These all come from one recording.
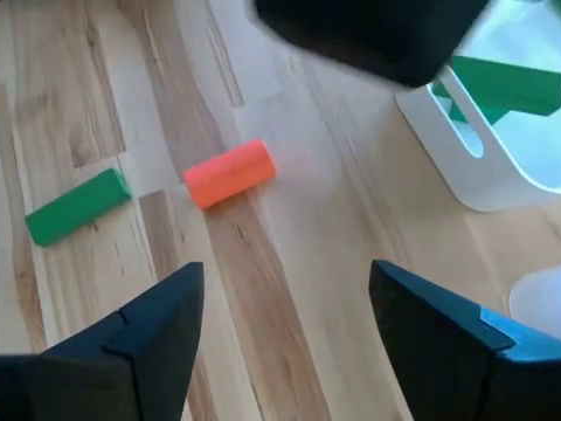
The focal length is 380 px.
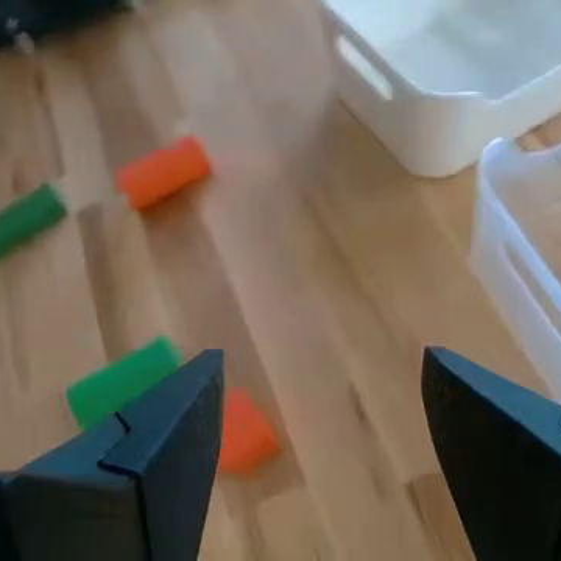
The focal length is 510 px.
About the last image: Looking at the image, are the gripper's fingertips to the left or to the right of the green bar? Right.
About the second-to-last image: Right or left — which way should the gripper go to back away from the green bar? Right.
